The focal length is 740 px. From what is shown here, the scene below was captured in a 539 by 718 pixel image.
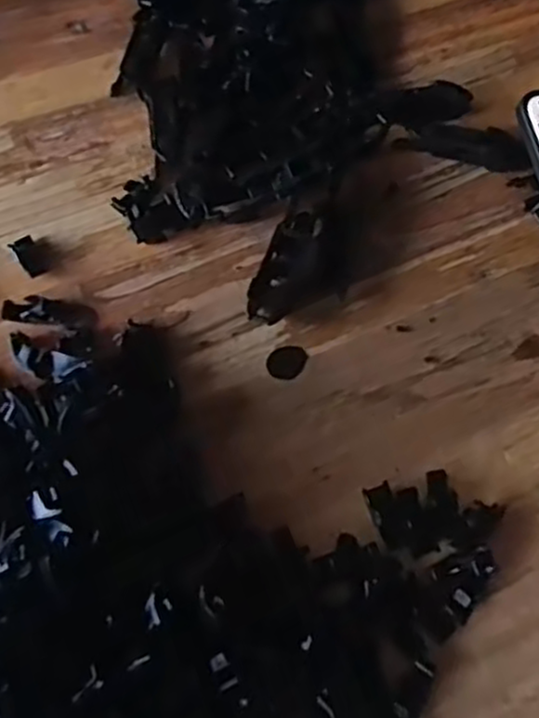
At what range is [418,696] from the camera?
29.7 cm

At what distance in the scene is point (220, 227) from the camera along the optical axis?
387 mm

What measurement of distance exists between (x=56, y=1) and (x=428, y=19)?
0.24 meters

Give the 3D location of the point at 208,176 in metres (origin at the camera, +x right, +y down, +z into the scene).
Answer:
(-0.032, -0.096, 0.380)

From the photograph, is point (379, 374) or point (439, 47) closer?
point (379, 374)

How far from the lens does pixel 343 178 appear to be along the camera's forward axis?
0.39 m

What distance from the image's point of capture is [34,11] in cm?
44.8

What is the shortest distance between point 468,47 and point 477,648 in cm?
34.0

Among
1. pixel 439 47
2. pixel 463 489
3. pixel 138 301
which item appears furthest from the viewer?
pixel 439 47

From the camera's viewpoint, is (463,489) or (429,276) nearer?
(463,489)

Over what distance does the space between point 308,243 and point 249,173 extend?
0.163ft

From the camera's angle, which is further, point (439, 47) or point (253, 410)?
point (439, 47)

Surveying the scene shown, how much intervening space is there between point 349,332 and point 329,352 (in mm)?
15

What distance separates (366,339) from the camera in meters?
0.36

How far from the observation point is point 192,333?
1.191 ft

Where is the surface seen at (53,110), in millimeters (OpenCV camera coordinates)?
(-124, -143, 420)

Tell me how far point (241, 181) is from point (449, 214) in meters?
0.12

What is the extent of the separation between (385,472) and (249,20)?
0.880 feet

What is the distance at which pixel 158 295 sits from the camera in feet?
1.22

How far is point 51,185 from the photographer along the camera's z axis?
1.311ft

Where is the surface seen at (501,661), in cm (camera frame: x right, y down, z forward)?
(9.1, 11.5, 30.6)

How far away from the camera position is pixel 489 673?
30.5 cm

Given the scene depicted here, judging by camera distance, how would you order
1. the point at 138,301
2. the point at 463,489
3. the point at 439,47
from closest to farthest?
1. the point at 463,489
2. the point at 138,301
3. the point at 439,47
